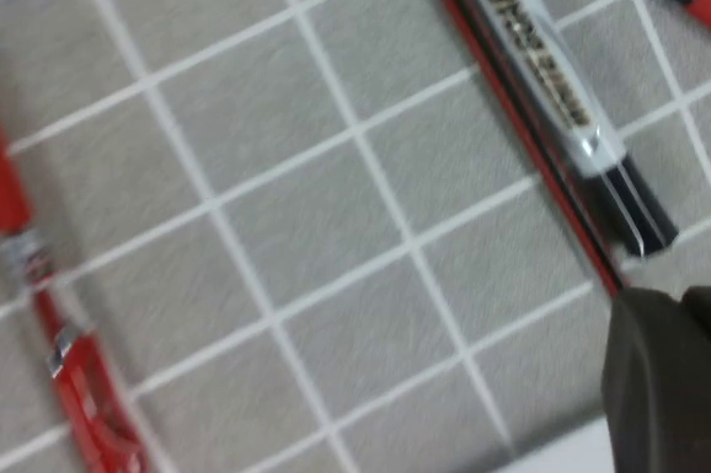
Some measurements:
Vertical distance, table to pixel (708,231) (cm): 0.0
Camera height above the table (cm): 22.5
